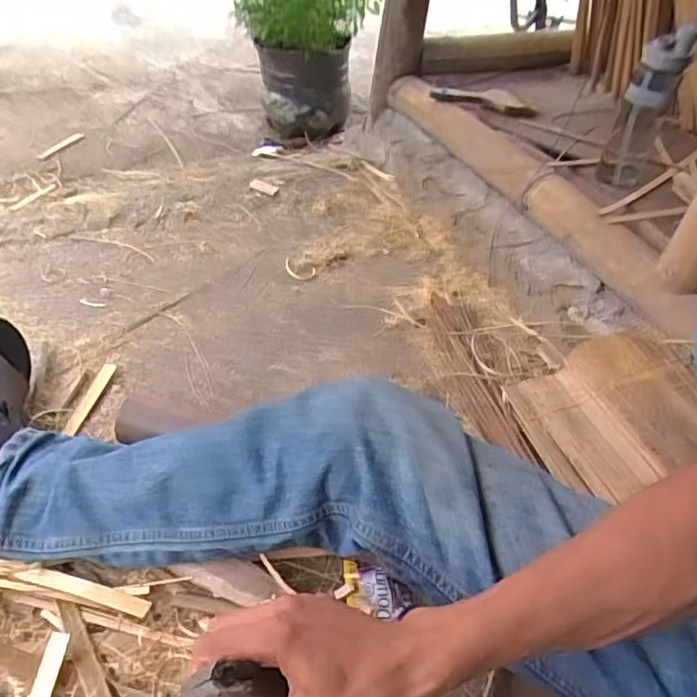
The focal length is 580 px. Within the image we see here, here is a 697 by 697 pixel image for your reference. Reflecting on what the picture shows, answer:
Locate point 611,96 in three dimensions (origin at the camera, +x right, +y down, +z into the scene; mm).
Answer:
(558, -534, 1259)

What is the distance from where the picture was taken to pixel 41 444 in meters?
0.652

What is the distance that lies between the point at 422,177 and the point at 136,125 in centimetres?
77.5

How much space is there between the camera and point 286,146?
1460 mm

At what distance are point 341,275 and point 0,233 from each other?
606 millimetres

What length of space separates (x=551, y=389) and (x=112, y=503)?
0.569 m

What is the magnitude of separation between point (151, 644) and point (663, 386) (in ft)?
2.169

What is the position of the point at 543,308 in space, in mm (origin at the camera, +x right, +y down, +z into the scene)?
(328, -66, 988)

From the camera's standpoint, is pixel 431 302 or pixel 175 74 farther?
pixel 175 74

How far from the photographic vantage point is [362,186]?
127.8cm

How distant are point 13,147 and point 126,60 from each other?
0.667 meters

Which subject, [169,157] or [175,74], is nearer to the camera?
[169,157]

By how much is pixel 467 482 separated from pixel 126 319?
0.662 meters

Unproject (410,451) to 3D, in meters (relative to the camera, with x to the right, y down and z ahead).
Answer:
(0.051, 0.084, 0.479)

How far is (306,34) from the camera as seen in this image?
4.131ft

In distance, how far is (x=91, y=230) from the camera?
42.14 inches

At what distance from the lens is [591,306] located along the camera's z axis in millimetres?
907

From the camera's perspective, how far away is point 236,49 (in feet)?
6.386

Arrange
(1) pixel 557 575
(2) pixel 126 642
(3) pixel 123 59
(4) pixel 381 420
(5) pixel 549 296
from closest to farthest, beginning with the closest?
(1) pixel 557 575, (4) pixel 381 420, (2) pixel 126 642, (5) pixel 549 296, (3) pixel 123 59

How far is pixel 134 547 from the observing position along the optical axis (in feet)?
1.899

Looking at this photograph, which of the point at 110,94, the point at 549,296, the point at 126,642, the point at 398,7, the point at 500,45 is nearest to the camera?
the point at 126,642

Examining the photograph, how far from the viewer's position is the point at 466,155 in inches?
44.23
